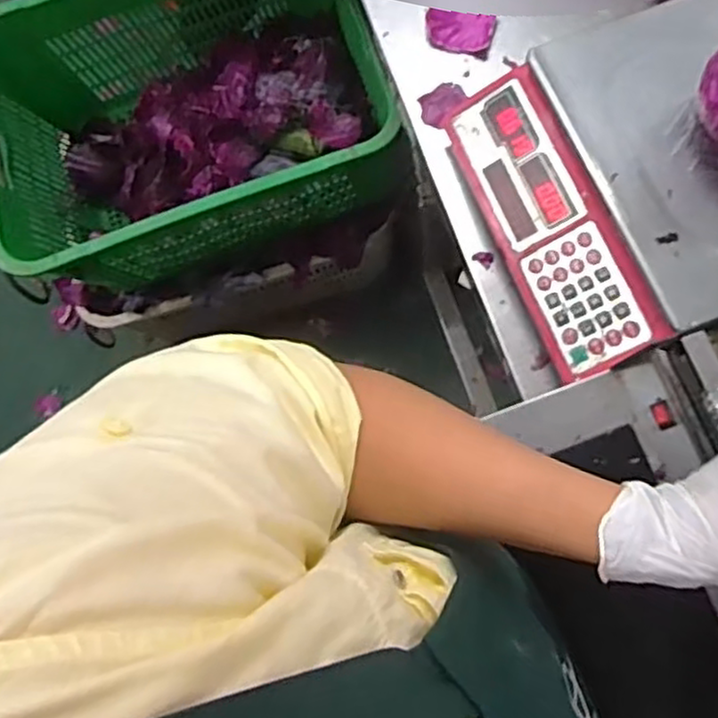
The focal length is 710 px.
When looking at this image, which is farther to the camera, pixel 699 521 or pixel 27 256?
pixel 27 256

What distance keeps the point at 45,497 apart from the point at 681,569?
0.848 ft

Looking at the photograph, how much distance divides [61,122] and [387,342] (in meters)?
0.73

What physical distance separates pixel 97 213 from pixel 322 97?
18.19 inches

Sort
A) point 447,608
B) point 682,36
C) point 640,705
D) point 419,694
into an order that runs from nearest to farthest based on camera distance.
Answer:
point 419,694, point 447,608, point 682,36, point 640,705

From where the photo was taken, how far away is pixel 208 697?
0.21 meters

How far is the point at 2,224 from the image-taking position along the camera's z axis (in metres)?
1.03

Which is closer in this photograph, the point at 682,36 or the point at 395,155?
the point at 682,36

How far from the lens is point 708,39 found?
1.973ft

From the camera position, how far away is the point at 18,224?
3.456 feet

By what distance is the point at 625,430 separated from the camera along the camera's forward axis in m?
0.54

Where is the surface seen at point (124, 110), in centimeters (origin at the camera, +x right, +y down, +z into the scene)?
(-42.7, -45.7, 129.8)

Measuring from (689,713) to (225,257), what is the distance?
34.44 inches

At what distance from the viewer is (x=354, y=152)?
2.995 feet

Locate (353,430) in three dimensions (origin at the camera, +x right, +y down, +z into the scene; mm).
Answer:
(-2, 35, 372)

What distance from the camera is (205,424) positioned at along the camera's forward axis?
0.31 metres

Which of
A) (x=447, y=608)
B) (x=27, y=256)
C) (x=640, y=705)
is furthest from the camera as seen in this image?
(x=27, y=256)

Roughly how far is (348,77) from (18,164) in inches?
21.04

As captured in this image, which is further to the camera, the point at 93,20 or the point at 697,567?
the point at 93,20

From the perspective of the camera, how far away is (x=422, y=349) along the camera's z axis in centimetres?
140.5

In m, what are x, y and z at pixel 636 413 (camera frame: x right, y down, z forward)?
(0.215, 0.041, 0.546)

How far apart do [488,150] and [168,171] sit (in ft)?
2.32

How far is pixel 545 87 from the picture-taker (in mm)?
605
